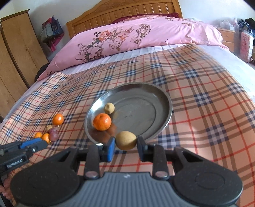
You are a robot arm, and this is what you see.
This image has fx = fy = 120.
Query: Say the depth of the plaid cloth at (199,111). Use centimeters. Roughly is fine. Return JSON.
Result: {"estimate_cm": 23}
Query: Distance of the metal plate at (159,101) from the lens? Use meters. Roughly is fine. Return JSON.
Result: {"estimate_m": 0.28}
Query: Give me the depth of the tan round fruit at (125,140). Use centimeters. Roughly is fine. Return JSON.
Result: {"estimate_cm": 13}
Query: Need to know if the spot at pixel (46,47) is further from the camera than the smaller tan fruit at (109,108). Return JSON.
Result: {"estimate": true}
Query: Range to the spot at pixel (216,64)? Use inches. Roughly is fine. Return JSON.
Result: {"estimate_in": 11}
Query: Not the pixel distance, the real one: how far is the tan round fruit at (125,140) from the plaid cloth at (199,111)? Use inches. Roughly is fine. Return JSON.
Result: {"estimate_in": 8}
